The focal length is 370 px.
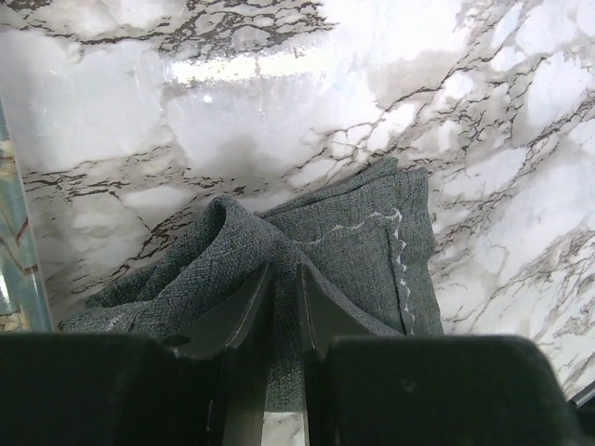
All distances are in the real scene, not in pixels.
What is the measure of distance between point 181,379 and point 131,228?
0.104 m

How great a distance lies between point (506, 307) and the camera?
27.9cm

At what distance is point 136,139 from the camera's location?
12.8cm

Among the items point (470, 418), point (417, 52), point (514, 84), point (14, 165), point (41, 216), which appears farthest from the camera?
point (514, 84)

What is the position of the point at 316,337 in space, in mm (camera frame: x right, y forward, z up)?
(4, 77, -23)

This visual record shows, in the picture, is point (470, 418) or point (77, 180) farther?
point (77, 180)

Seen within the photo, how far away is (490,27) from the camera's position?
0.621ft

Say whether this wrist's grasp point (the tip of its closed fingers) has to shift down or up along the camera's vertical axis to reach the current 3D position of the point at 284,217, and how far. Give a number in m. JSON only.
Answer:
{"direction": "up", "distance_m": 0.023}

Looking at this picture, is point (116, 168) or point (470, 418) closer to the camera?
point (470, 418)

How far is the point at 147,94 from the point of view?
0.126 metres

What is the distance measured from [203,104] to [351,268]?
10.4 centimetres

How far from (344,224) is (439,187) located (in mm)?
68

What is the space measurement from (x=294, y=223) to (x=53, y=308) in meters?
0.098

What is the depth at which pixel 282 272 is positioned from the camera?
15.2cm

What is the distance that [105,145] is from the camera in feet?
0.407

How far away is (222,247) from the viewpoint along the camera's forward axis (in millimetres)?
133

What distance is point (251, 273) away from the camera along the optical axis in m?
0.138

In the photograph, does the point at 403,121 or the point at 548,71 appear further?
the point at 548,71

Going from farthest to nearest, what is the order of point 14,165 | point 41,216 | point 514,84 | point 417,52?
point 514,84 → point 417,52 → point 41,216 → point 14,165

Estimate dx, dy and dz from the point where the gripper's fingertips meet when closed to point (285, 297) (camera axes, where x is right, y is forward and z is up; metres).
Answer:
(0.001, 0.002, -0.010)

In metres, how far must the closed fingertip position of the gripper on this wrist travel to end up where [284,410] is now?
0.058

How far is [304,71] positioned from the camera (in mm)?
150

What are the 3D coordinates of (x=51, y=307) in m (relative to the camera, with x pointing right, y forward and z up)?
(-0.090, 0.131, -0.029)

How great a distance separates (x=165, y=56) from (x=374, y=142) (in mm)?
99

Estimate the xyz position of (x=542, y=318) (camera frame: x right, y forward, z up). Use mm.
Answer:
(210, 312, -79)

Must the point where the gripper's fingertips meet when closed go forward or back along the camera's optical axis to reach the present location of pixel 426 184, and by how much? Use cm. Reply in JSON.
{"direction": "forward", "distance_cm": 4.6}

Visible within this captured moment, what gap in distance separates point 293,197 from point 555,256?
248 millimetres
